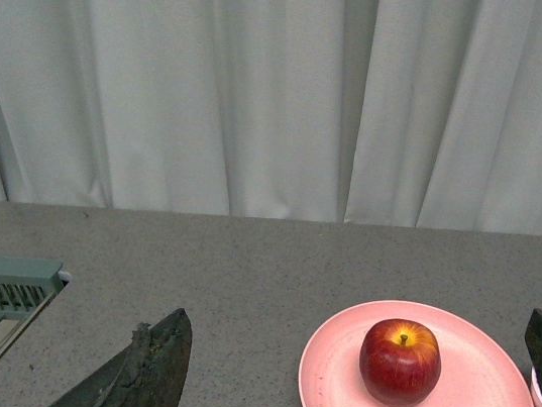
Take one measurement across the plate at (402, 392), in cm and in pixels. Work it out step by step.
Real size ≈ 22.4 cm
Edges: (300, 392), (528, 392)
Apparent size = 528 - 300 = 228 px
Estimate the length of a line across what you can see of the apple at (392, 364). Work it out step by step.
Real size ≈ 7.3 cm
Edges: (359, 364), (440, 364)
Apparent size = 440 - 359 = 81 px
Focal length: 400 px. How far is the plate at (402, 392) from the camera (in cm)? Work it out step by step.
Distance = focal length * real size / apparent size = 400 * 22.4 / 228 = 39.3 cm
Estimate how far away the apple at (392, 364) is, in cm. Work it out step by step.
Distance = focal length * real size / apparent size = 400 * 7.3 / 81 = 36.0 cm
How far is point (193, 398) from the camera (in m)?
0.400
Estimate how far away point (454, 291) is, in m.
0.568
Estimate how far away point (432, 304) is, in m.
0.540
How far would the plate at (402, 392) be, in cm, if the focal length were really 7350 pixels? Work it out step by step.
Distance = focal length * real size / apparent size = 7350 * 22.4 / 228 = 722.1 cm
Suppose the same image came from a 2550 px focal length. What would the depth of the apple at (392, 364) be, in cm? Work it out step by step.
Distance = focal length * real size / apparent size = 2550 * 7.3 / 81 = 229.8 cm
